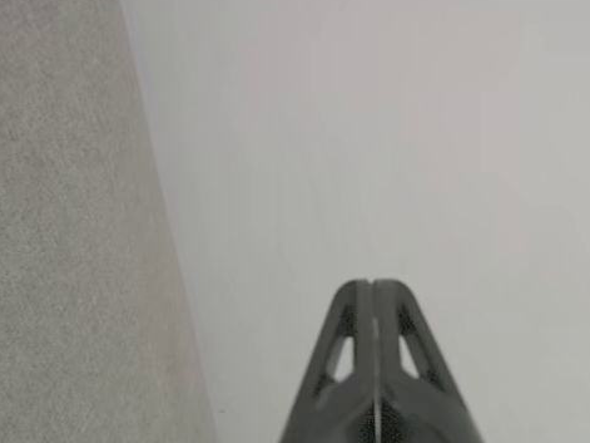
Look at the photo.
Tell me the distance between the surface at 298,206 and the surface at 320,79. In cm, please.
Answer:
14.2 cm.
The surface at 320,79 or the surface at 231,370, farther from camera?
Answer:
The surface at 231,370.
Is the surface at 282,249 less than 49 cm out from the lens?
Answer:
No.
In terms of depth, which comes first from the camera: the surface at 386,1 or the surface at 109,418?
Answer:
The surface at 109,418.
Distance of the surface at 191,111 from the lens? In cm, please.
Answer:
62.9 cm.
Depth of the surface at 298,206 from the viewer? In cm, please.
Answer:
66.6 cm.
